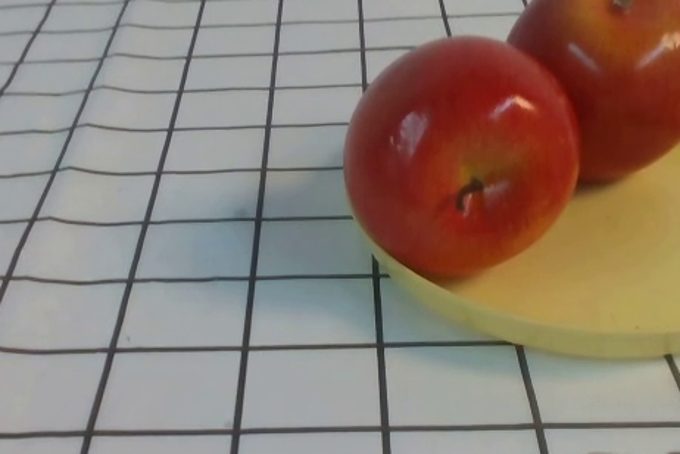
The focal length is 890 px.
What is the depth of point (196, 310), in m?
0.34
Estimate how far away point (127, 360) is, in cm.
31.8
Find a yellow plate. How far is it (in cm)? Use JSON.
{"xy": [658, 261], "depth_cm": 33.8}
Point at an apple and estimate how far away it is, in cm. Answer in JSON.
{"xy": [462, 140], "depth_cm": 28.8}
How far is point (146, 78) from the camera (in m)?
0.48
